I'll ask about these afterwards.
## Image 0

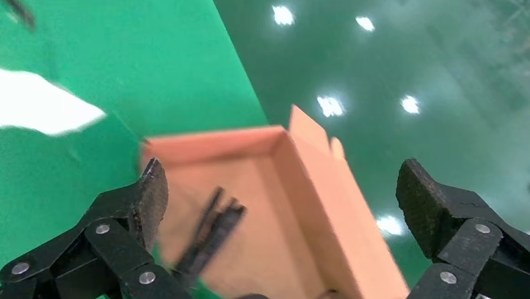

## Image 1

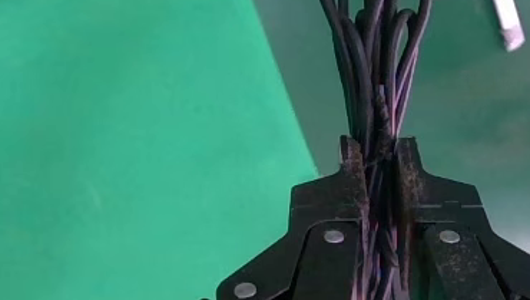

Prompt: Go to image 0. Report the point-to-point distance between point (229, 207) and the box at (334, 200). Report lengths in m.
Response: The direct distance between point (229, 207) and the box at (334, 200) works out to 0.180 meters.

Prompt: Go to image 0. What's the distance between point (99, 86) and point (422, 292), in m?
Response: The vector from point (99, 86) to point (422, 292) has a length of 0.439 meters.

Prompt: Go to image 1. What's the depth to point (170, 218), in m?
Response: The camera sees point (170, 218) at a depth of 0.395 meters.

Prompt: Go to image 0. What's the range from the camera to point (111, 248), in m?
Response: The z-distance from the camera to point (111, 248) is 0.090 meters.

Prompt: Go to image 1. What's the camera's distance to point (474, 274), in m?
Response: The camera sees point (474, 274) at a depth of 0.099 meters.

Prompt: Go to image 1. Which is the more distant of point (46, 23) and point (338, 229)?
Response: Ranking point (46, 23) and point (338, 229) by depth, the farther comes out as point (46, 23).

